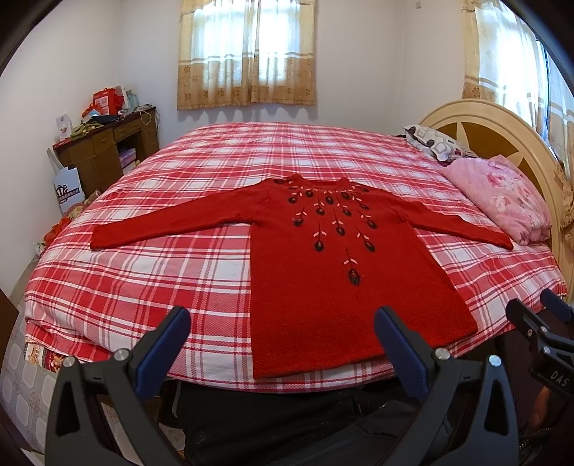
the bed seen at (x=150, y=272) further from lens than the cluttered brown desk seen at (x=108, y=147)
Nope
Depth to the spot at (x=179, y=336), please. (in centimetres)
9.4 cm
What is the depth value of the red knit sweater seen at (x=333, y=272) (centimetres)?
33.0 cm
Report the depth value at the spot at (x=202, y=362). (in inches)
8.9 in
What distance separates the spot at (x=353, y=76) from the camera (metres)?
1.593 m
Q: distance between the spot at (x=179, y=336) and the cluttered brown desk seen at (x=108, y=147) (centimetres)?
188.9 cm
